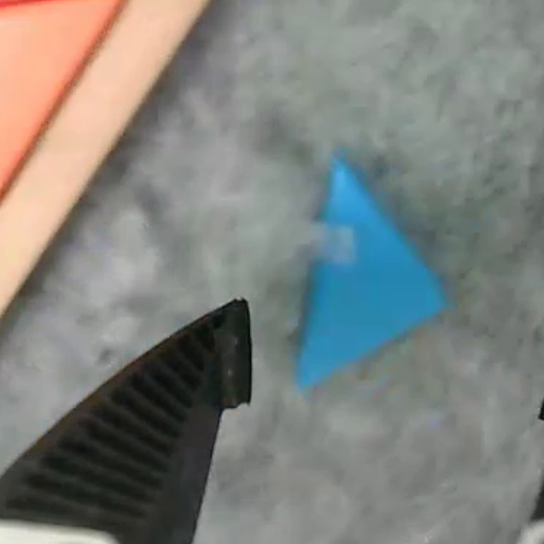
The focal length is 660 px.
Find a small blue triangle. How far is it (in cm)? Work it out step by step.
Pixel: (363, 278)
Edges: (310, 270), (441, 292)
Apparent size = √((441 − 310)² + (292 − 270)²) = 133 px
Real size ≈ 2.5 cm
Depth = focal length × real size ÷ apparent size = 660 × 2.5 ÷ 133 = 12.4 cm
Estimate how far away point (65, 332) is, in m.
0.133
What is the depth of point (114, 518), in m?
0.079
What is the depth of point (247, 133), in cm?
11.8
